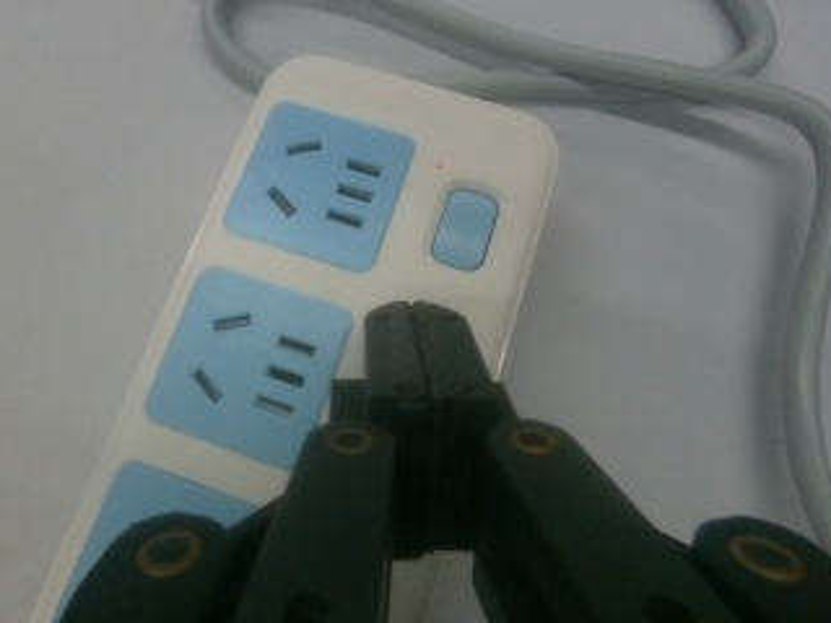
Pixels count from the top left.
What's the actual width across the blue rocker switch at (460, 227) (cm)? Around 1.0 cm, I'd say.
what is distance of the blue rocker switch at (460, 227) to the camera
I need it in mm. The camera is 119 mm from the blue rocker switch at (460, 227).
